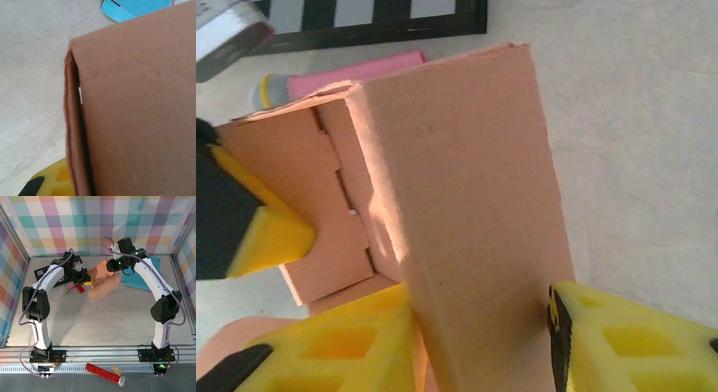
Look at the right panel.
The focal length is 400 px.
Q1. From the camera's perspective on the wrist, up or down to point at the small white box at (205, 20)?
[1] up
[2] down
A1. 1

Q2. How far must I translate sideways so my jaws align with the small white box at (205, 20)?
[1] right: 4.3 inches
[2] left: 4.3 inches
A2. 2

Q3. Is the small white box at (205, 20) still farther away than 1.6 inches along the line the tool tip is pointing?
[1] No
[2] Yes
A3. 2

